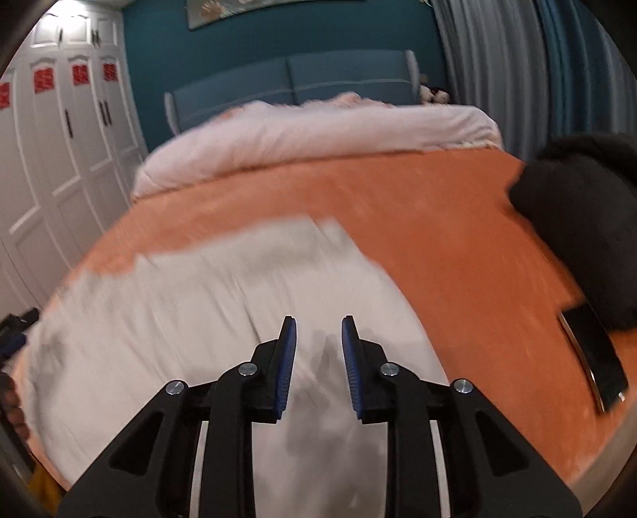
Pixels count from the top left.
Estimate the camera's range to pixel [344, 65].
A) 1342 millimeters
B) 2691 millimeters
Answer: A
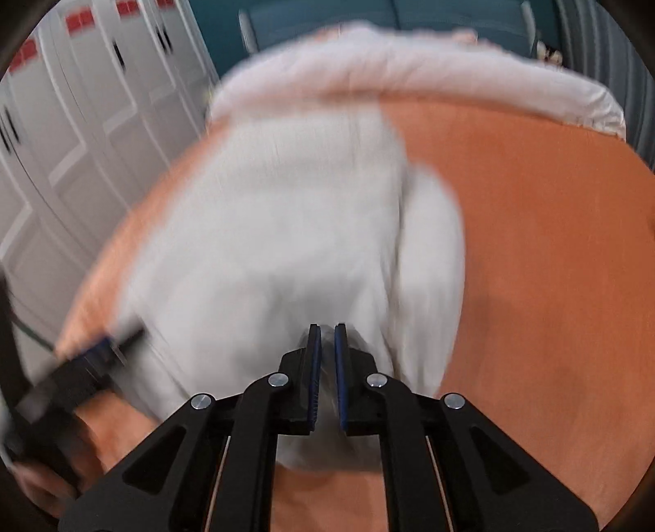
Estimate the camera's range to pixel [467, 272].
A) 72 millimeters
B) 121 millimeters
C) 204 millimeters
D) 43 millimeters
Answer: C
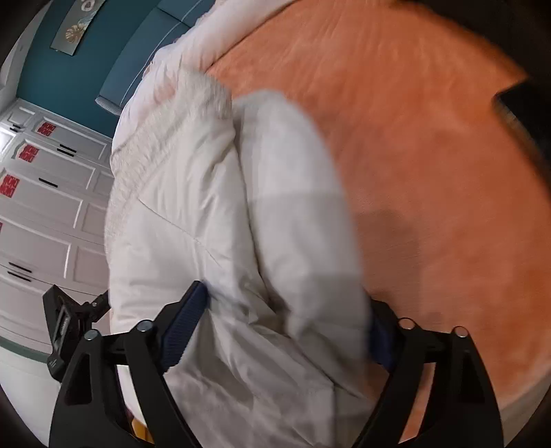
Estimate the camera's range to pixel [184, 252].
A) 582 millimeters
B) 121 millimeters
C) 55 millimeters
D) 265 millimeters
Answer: B
